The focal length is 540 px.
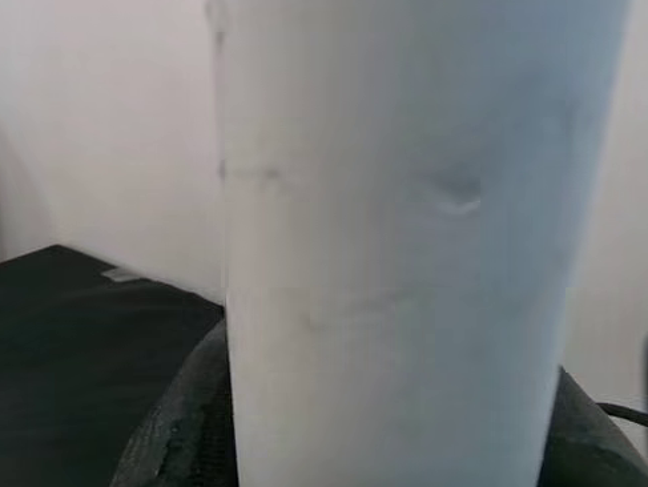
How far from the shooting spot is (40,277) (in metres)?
0.833

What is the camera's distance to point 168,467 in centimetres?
6.0

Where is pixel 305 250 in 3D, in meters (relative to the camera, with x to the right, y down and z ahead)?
(-0.002, 0.001, 0.052)

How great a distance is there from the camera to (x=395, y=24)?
0.045 m

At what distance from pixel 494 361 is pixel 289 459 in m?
0.023

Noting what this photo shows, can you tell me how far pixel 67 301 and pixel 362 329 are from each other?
82.7cm

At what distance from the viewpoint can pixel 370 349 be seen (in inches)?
2.05

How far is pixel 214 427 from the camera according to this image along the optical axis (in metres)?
0.064

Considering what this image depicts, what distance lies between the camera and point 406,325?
0.052 metres

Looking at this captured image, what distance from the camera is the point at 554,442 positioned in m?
0.063

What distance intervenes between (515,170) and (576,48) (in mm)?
11

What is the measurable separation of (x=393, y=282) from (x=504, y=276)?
0.011m

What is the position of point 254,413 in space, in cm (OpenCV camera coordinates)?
(-0.7, 1.8, 5.6)

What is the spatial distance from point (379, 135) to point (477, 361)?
0.024 meters

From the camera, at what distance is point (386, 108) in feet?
0.154

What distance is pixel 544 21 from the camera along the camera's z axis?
0.046 meters

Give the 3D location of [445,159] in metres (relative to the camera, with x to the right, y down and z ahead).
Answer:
(0.010, -0.007, 0.048)
